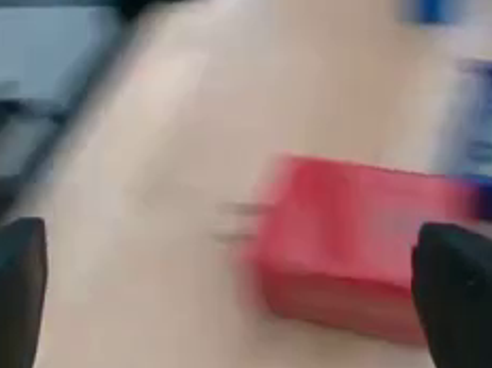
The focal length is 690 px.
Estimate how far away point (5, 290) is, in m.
0.085
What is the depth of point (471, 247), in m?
0.090
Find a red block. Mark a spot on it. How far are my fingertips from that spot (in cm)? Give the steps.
Where the fingertips would meet: at (225, 244), depth ≈ 10.9 cm
Red block: at (348, 209), depth ≈ 20.2 cm
Ahead = object depth - fingertip depth = 20.2 - 10.9 = 9.3 cm
Right of the fingertips ≈ 4.5 cm
Down from the fingertips ≈ 0.6 cm
Straight-line distance = sqrt(ahead^2 + right^2 + down^2) = sqrt(9.3^2 + 4.5^2 + 0.6^2) = 10.3 cm
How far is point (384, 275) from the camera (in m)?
0.183
